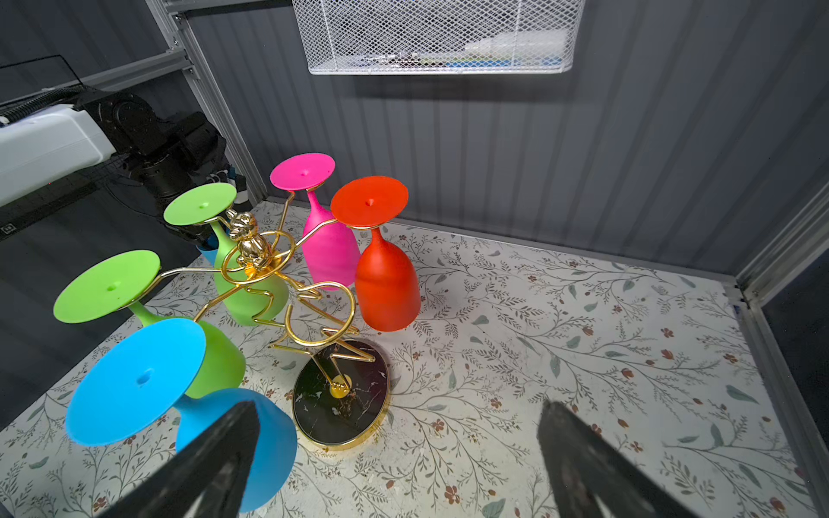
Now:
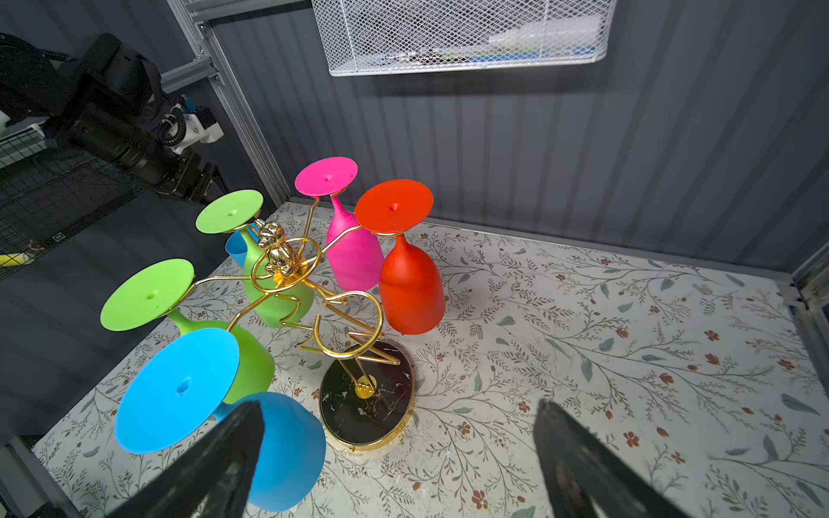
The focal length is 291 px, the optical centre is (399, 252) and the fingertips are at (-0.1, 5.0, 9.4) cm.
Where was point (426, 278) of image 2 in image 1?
[401, 274]
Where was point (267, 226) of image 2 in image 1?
[240, 217]
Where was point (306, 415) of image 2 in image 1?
[279, 414]
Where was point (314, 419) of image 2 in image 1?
[287, 419]
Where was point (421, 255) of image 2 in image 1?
[397, 252]
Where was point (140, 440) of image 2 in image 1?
[94, 434]
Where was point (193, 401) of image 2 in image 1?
[154, 392]
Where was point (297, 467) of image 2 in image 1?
[268, 466]
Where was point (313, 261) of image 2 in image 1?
[286, 254]
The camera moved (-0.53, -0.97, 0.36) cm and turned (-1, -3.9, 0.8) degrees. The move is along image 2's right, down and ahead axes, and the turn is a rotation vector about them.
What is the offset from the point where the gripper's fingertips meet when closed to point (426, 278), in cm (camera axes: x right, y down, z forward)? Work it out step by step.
Match in image 1: (401, 274)
Lens distortion: small
Corrected for the turn = (401, 274) rotated by (1, 3.9, -0.8) degrees = (421, 269)
Shift in y = 269 - 278 = -9 px, too small to triangulate
Estimated depth ~ 33.1 cm
Right of the camera ~ 3.1 cm
Down from the camera ~ 2.8 cm
From the fingertips = (right, down, depth) - fingertips = (3.1, 2.8, 33.1) - (-0.1, 5.0, 9.4) = (3.2, -2.2, 23.7) cm
Between the fingers? no
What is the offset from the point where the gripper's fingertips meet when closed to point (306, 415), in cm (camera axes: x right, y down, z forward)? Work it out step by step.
Match in image 1: (279, 414)
Lens distortion: small, but non-square pixels can throw off triangulation
Estimated depth ~ 28.6 cm
Right of the camera ~ -9.1 cm
Down from the camera ~ 15.0 cm
From the fingertips = (right, down, depth) - fingertips = (-9.1, 15.0, 28.6) - (-0.1, 5.0, 9.4) = (-9.0, 10.0, 19.2) cm
Between the fingers? no
